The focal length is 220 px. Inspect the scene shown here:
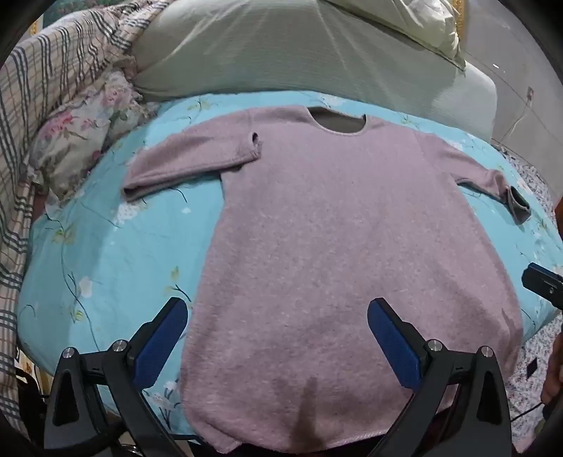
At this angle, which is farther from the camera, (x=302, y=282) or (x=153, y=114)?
(x=153, y=114)

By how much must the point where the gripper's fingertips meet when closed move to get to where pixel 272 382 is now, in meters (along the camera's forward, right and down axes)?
(0.029, -0.005, 0.093)

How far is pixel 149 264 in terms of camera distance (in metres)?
0.245

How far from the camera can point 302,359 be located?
17.4 cm

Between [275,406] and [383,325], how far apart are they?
0.126 meters

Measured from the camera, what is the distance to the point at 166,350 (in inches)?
3.25

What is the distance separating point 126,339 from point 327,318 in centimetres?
21.7

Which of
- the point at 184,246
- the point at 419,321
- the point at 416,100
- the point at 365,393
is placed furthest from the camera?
the point at 416,100

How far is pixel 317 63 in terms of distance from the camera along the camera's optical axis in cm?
45.2

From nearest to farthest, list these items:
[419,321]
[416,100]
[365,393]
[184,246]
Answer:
[365,393] < [419,321] < [184,246] < [416,100]

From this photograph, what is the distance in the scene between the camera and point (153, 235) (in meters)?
0.280

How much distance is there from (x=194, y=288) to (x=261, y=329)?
9.1 centimetres

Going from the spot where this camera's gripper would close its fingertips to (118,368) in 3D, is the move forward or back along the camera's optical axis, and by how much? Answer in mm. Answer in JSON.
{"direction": "back", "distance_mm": 81}

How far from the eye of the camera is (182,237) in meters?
0.279

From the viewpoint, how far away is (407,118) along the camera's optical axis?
0.476 m

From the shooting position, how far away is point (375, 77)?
445mm

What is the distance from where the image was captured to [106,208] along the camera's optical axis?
1.046 ft

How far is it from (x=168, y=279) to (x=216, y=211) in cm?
12.6

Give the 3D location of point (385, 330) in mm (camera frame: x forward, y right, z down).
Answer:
(90, 53, 46)

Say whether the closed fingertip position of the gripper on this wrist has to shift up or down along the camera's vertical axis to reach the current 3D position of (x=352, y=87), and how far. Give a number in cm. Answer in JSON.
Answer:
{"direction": "up", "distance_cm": 45.8}

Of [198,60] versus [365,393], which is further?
[198,60]

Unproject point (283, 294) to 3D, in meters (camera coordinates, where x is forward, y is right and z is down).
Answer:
(0.220, 0.005, 0.060)

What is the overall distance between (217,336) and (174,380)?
0.224ft

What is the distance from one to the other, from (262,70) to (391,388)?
2.390ft

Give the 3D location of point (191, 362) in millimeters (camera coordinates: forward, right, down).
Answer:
(165, -80, 117)

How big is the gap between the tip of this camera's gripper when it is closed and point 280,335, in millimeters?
84

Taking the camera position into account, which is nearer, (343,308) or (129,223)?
(343,308)
